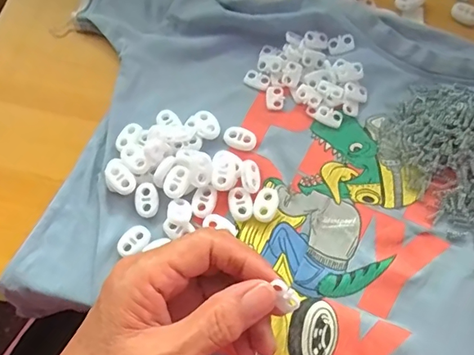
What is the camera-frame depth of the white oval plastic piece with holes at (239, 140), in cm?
31.0
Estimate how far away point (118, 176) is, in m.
0.290
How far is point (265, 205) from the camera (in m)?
0.290
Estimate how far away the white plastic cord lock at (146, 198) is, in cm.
29.4
